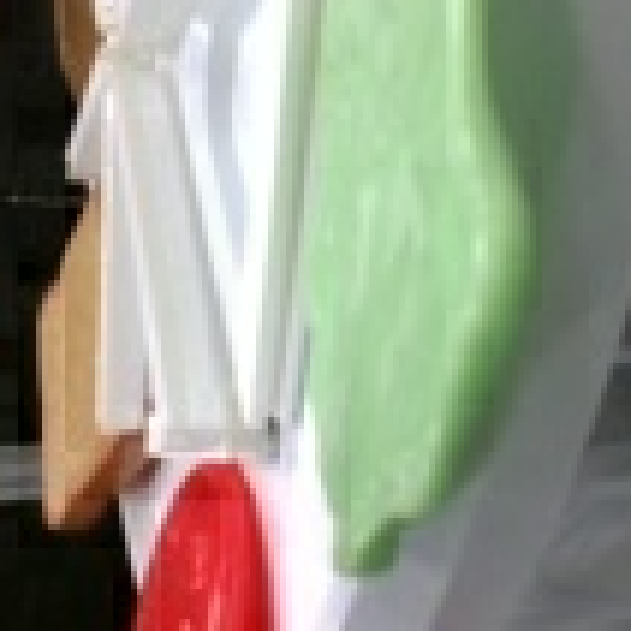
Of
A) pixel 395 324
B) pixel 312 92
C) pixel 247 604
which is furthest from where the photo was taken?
pixel 247 604

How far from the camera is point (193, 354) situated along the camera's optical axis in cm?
14.6

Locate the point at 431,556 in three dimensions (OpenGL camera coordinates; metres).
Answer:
(0.012, -0.024, -0.089)

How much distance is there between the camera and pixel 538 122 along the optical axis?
0.232 ft

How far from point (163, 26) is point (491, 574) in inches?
4.89

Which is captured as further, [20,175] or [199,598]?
[20,175]

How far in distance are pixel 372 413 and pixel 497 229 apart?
0.03 metres

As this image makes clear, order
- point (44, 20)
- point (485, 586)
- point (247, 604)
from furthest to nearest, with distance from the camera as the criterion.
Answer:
point (44, 20), point (247, 604), point (485, 586)

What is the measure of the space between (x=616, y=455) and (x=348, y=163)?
55mm

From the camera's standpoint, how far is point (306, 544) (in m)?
0.13

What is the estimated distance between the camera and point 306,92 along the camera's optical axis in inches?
4.70

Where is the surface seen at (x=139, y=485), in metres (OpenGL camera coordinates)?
(-0.051, -0.049, -0.263)

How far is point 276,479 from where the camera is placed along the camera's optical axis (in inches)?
5.95

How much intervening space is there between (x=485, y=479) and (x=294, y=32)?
6.3 centimetres

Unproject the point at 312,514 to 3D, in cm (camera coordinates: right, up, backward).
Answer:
(0.0, -2.9, -13.2)

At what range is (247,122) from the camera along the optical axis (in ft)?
0.54

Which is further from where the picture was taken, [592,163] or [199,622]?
[199,622]

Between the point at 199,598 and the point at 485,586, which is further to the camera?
the point at 199,598

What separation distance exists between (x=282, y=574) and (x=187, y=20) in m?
0.10

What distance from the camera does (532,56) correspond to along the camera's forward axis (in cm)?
6.8

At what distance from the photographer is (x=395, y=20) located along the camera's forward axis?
2.99 inches

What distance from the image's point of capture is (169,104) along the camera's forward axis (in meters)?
0.18

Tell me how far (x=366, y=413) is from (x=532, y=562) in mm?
28
